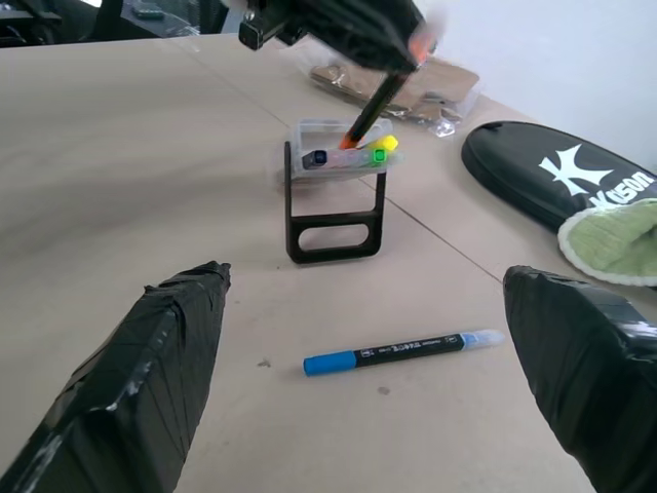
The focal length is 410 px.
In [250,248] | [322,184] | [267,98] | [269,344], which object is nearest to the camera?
[269,344]

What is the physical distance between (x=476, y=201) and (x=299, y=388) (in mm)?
289

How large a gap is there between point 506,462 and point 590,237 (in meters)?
0.241

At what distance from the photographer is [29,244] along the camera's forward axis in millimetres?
271

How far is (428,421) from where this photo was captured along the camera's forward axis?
23.1 cm

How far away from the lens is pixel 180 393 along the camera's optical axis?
71 millimetres

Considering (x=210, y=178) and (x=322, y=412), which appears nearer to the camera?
(x=322, y=412)

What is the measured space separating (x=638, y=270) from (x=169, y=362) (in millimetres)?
409

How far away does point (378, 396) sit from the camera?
0.777ft

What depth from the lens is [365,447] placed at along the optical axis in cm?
21.3

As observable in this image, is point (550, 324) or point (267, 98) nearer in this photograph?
point (550, 324)

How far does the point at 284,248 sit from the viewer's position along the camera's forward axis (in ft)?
1.029

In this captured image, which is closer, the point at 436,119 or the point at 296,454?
the point at 296,454

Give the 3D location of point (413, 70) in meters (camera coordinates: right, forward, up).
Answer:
(0.047, 0.211, 0.092)

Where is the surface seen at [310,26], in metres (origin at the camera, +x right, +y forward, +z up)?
(-0.007, 0.210, 0.115)

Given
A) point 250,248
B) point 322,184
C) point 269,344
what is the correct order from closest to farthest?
point 269,344 < point 250,248 < point 322,184

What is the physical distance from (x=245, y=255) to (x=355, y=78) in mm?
327

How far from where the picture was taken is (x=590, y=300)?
0.240 feet

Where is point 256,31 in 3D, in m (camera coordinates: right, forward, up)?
(-0.034, 0.203, 0.109)

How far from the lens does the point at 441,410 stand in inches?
9.37

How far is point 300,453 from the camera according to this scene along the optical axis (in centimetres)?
20.4

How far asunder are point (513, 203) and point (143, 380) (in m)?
0.437

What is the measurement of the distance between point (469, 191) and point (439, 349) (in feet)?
0.745
